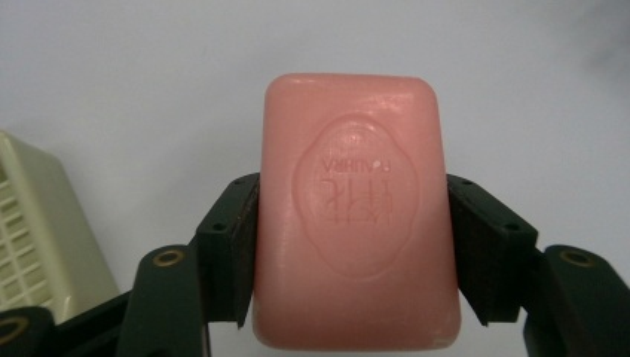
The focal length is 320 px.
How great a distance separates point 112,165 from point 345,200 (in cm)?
16.7

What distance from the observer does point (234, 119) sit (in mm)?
198

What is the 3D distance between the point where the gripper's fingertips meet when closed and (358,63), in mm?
134

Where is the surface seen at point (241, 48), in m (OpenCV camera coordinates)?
(-0.050, -0.089, 0.218)

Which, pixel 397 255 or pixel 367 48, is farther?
pixel 367 48

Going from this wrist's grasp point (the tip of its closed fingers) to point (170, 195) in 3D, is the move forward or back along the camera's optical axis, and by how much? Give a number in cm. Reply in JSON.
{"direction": "forward", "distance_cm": 6.6}

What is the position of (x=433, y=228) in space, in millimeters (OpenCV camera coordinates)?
(27, 12, 75)

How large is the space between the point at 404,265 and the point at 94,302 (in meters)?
0.138

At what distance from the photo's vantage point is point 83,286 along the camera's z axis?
0.139 metres

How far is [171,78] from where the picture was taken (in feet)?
0.684

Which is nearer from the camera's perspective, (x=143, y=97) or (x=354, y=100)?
(x=354, y=100)

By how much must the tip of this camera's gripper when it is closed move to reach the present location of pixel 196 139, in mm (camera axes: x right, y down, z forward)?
(-80, -31, 79)

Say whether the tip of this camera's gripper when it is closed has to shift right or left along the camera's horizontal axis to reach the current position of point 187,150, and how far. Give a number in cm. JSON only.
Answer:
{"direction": "left", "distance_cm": 8.4}

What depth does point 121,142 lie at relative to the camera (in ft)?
0.625

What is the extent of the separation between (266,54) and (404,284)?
0.620ft

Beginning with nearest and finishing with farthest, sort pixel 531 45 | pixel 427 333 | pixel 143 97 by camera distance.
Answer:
1. pixel 427 333
2. pixel 143 97
3. pixel 531 45

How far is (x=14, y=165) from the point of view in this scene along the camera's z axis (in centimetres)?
15.0

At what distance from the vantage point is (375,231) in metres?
0.072

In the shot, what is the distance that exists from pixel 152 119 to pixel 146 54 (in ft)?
0.172

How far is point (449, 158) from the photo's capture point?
191mm

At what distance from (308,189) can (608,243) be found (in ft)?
0.628

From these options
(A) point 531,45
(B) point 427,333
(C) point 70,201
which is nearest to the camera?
(B) point 427,333

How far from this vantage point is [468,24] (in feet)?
0.758

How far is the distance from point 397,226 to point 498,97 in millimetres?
180

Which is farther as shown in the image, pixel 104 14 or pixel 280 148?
pixel 104 14

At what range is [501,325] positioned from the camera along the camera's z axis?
6.17 inches

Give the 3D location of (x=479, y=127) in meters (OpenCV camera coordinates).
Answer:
(0.102, -0.032, 0.199)
